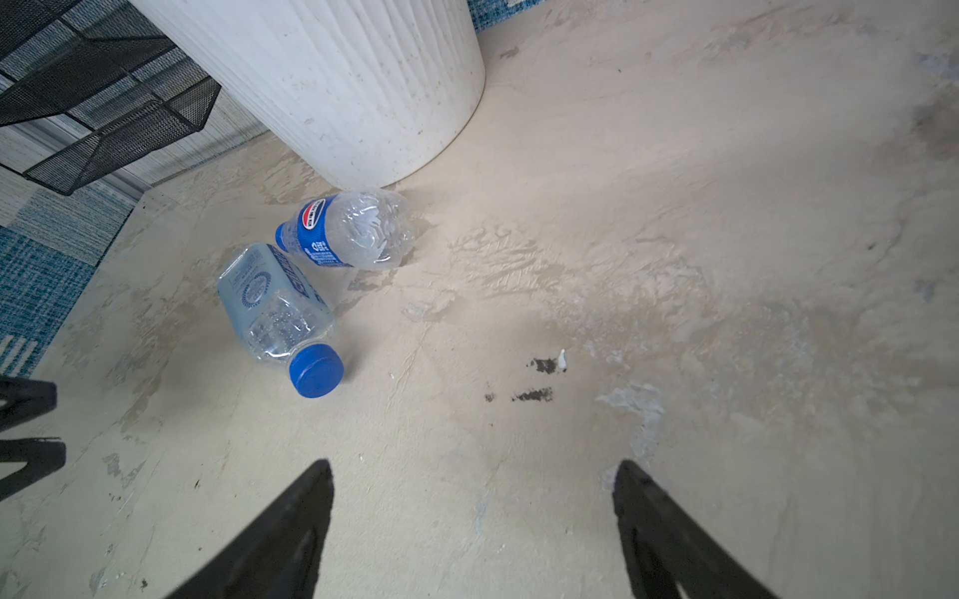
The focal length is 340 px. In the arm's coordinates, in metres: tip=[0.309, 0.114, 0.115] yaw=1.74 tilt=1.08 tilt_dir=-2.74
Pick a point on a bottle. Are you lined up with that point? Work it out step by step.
Bottle: at (281, 317)
Where the gripper would land if lowered straight down: (547, 503)
Gap right in the picture ≈ -0.163 m
Gap up in the picture ≈ 0.107 m
Picture right, in the arm's axes = (cos(yaw), sin(yaw)) = (cos(1.74), sin(1.74)) = (-0.168, 0.986)
Picture up, in the arm's axes = (-sin(yaw), cos(yaw)) = (-0.986, -0.168)
Move = gap right · picture right + gap up · picture up = -0.163 · (-0.168, 0.986) + 0.107 · (-0.986, -0.168) = (-0.078, -0.179) m
Target = tip + move = (0.309, 0.114) + (-0.078, -0.179) = (0.231, -0.065) m
Length of the move = √((-0.078)² + (-0.179)²) = 0.195 m
Lined up (within 0.02 m)? 0.195 ≥ 0.02, so no
